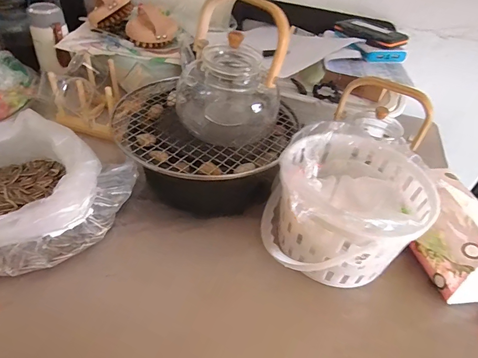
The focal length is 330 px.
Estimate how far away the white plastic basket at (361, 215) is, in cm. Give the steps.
Opposite edges: (264, 210), (440, 210)
Real span: about 22.5 cm
Apparent span = 440 - 264 = 176 px
Depth = focal length * real span / apparent span = 330 * 22.5 / 176 = 42.2 cm
